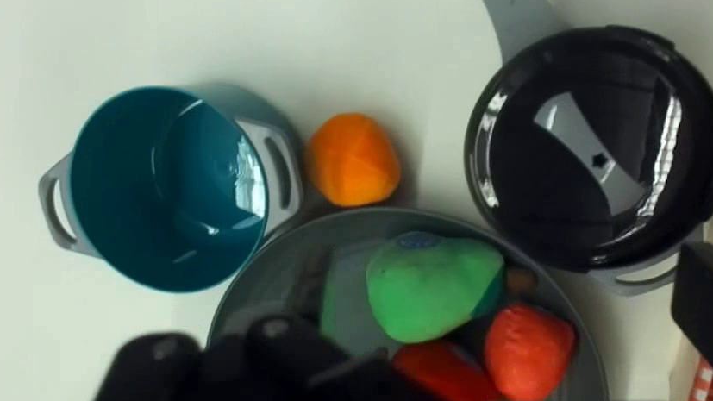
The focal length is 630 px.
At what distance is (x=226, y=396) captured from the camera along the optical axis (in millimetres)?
114

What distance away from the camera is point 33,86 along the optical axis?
1.428 ft

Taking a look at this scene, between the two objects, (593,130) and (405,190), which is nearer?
(593,130)

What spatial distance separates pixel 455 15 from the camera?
0.366 meters

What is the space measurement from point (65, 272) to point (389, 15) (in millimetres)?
293

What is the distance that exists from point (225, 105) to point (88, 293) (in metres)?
0.208

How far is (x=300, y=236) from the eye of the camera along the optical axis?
1.278 ft

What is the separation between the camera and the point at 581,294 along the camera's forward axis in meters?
0.386

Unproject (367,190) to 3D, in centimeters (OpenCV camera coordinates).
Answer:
(0.7, -0.6, 35.9)

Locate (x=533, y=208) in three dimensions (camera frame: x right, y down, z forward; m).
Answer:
(0.083, 0.004, 0.293)

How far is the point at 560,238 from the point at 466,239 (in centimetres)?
7.8

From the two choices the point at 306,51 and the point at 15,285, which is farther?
the point at 15,285

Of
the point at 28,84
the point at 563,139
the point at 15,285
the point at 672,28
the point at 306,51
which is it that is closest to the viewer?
the point at 563,139

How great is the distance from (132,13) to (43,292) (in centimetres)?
21.5

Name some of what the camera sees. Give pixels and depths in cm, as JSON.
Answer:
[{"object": "orange toy", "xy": [353, 159], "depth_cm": 35.5}]

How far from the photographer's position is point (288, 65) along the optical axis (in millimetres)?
394

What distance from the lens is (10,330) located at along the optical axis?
0.487 metres

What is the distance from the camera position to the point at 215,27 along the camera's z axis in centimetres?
39.8
